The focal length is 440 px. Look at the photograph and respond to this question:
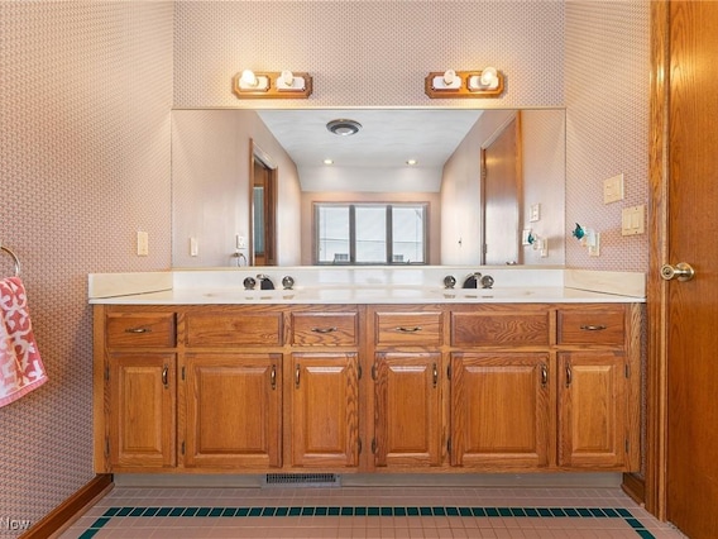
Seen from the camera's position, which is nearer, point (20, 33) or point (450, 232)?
point (20, 33)

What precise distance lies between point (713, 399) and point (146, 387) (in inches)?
79.5

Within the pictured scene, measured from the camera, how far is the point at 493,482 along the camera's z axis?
187 cm

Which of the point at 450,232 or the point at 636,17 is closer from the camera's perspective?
the point at 636,17

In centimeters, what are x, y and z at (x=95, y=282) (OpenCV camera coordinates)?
(-105, 5, 176)

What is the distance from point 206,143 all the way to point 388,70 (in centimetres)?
104

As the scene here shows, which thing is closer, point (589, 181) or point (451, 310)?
point (451, 310)

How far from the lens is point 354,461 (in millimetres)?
1744

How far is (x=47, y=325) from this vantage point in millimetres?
1538

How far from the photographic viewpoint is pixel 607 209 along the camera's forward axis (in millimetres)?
1967

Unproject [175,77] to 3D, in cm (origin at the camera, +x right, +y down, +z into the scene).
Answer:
(-97, -101, 234)

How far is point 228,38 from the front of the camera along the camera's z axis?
2321 millimetres

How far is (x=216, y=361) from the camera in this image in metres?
1.74

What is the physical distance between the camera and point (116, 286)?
1.89 meters

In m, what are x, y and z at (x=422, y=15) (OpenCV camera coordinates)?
(0.34, -1.34, 2.31)

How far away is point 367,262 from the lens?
92.0 inches

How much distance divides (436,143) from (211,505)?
1993 mm

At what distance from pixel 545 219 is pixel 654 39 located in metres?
0.92

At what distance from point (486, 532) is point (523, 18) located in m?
2.41

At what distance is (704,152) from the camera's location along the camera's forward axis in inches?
56.6

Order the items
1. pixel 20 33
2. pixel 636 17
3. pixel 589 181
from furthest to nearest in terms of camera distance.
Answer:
pixel 589 181
pixel 636 17
pixel 20 33

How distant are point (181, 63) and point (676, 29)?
2227mm

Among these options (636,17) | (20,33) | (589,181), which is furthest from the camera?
(589,181)
